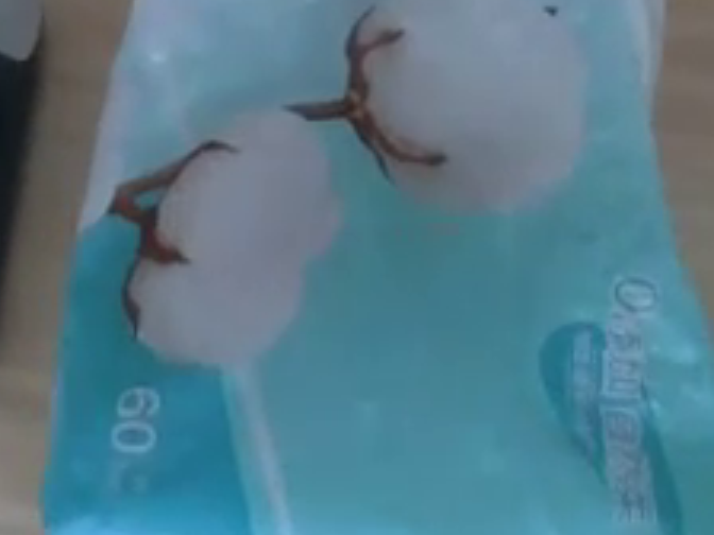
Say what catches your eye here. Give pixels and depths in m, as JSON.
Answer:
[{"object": "tissue pack", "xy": [400, 533], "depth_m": 0.151}]

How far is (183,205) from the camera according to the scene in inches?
7.05

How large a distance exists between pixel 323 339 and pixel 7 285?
0.109 metres

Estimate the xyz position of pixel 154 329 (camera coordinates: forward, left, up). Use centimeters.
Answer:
(16.7, 3.3, -1.0)

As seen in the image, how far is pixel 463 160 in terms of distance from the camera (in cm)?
17.6

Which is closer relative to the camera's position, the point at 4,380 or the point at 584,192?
the point at 584,192

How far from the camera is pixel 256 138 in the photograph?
0.181 meters

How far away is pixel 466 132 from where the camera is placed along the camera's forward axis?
0.583 ft

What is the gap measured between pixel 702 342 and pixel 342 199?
0.061 meters

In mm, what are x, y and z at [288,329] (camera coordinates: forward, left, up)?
(162, 11, -10)

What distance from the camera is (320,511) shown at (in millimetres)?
151

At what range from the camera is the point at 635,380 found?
161 mm

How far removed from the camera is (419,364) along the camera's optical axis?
0.160 metres

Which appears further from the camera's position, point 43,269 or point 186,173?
point 43,269

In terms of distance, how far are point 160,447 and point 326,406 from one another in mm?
26

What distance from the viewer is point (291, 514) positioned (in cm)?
15.1

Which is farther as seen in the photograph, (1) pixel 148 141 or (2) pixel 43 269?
(2) pixel 43 269

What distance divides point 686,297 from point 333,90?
2.66 inches
